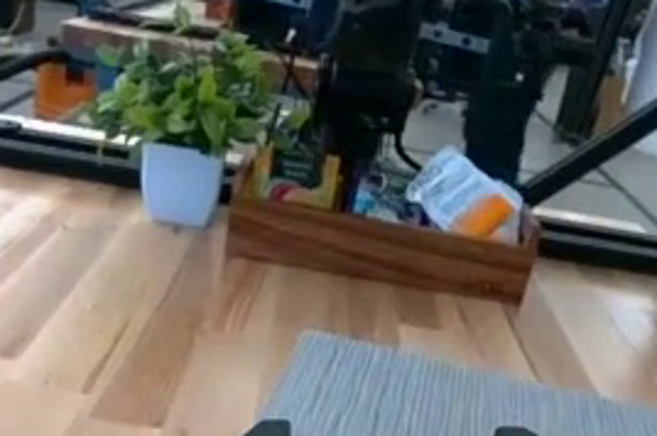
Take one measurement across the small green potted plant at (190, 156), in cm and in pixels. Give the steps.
True span: about 14.5 cm
Opposite edges: (174, 45), (201, 227)
Span in the image = sqrt((201 - 174)^2 + (227 - 45)^2) = 184 px
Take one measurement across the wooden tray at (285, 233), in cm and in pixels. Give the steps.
True span: about 24.3 cm
Opposite edges: (228, 214), (534, 260)
Span in the image = sqrt((534 - 228)^2 + (260 - 214)^2) = 309 px
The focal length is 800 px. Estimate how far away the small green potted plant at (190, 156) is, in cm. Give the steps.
Depth = focal length * true span / span in the image = 800 * 14.5 / 184 = 63.0 cm
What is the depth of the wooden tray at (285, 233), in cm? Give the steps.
Depth = focal length * true span / span in the image = 800 * 24.3 / 309 = 62.9 cm
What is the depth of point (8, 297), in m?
0.505
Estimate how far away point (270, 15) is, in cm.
56.8
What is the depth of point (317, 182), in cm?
64.2
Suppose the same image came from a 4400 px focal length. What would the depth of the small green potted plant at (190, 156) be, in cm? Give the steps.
Depth = focal length * true span / span in the image = 4400 * 14.5 / 184 = 346.7 cm
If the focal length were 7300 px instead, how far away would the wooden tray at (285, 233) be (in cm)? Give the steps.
Depth = focal length * true span / span in the image = 7300 * 24.3 / 309 = 574.1 cm
